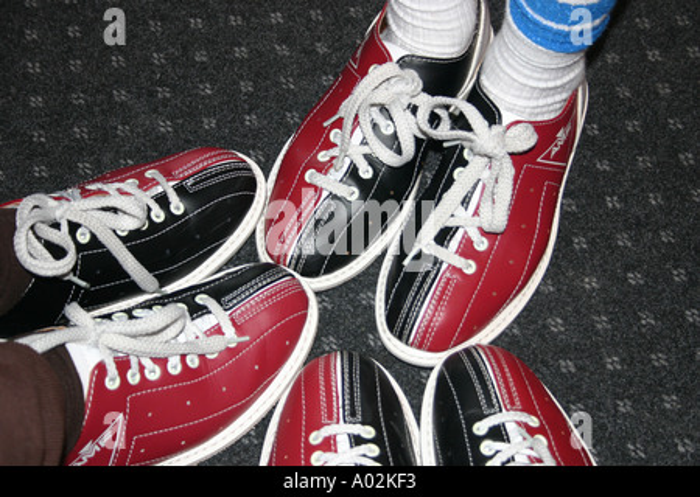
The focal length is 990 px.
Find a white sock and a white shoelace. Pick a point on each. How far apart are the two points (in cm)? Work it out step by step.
White sock: pixel (529, 75), depth ≈ 71.7 cm
White shoelace: pixel (142, 337), depth ≈ 72.5 cm
Gap across the image ≈ 34.0 cm
Depth gap = 72.5 - 71.7 = 0.8 cm
Distance = √(gap across the image² + depth gap²) = √(34.0² + 0.8²) = 34.0 cm
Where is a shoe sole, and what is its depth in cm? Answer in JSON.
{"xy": [500, 317], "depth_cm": 78.7}
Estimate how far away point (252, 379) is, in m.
0.760
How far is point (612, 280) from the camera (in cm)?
83.2
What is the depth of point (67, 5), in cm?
92.9
